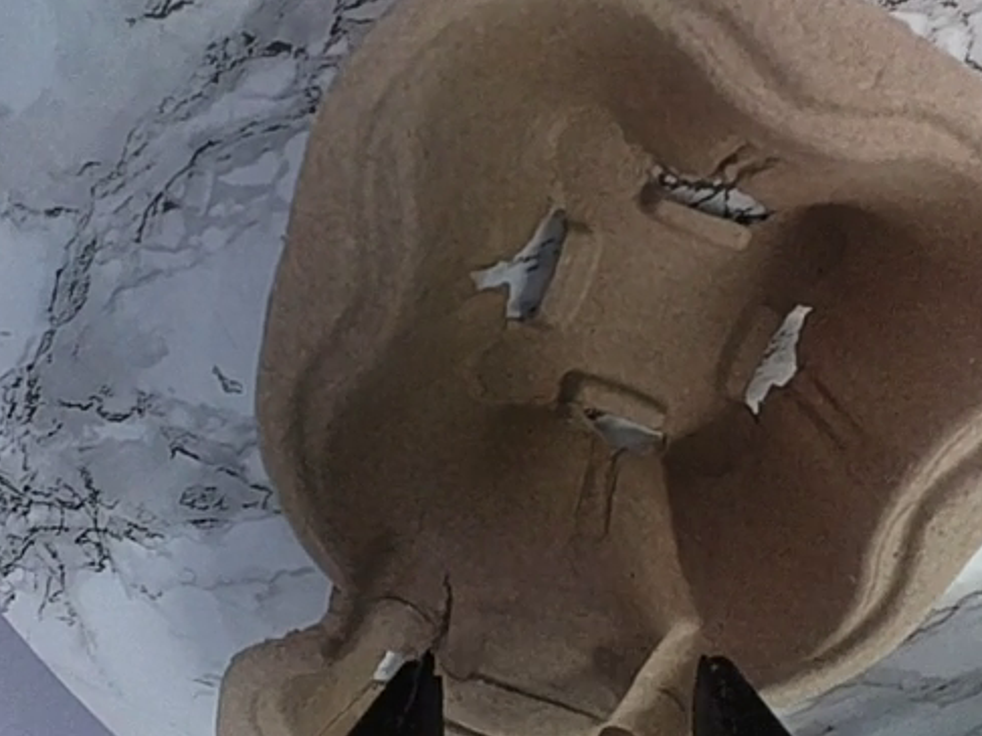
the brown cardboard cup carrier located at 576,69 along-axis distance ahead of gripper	3 cm
